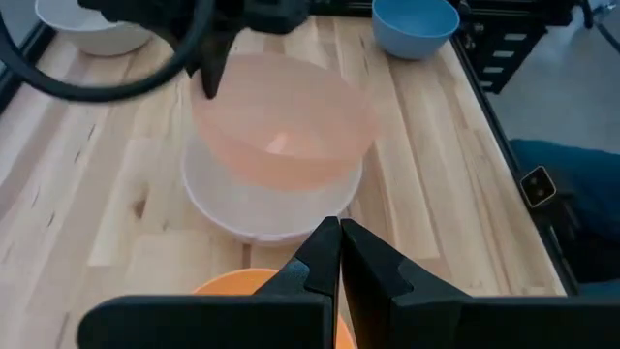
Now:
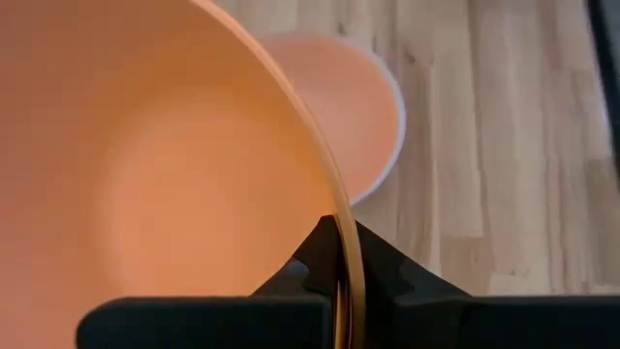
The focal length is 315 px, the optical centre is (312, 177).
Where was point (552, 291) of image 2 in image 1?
[502, 296]
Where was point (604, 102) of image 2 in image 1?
[500, 150]
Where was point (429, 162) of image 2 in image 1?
[385, 199]
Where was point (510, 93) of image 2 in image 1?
[436, 145]
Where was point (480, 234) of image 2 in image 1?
[438, 255]
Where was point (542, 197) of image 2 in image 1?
[477, 221]
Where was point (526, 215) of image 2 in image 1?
[469, 236]
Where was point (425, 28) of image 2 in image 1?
[366, 100]
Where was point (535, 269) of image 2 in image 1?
[485, 279]
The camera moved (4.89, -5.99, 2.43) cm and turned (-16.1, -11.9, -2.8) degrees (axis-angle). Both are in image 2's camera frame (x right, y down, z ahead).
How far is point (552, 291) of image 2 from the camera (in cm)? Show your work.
In image 1: (502, 296)
Lens distortion: small
Corrected for the turn = (502, 296) rotated by (16.1, 11.9, 2.8) degrees = (581, 224)
Disparity in y = 224 - 291 = -67 px
Pixels from centre = 224 - 177 = 47 px
Depth = (focal length * move down - pixels from centre * move ahead) / disparity = (315 * (-5.99) - 47 * 2.43) / (-67) = (-1886.85 - 114.21) / (-67) = -2001.06 / (-67) = 29.9 cm
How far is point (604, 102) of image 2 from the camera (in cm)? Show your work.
In image 1: (500, 150)
Lens distortion: small
Corrected for the turn = (500, 150) rotated by (16.1, 11.9, 2.8) degrees = (626, 56)
Disparity in y = 56 - 102 = -46 px
Pixels from centre = 56 - 177 = -121 px
Depth = (focal length * move down - pixels from centre * move ahead) / disparity = (315 * (-5.99) - (-121) * 2.43) / (-46) = (-1886.85 - (-294.03)) / (-46) = -1592.82 / (-46) = 34.6 cm
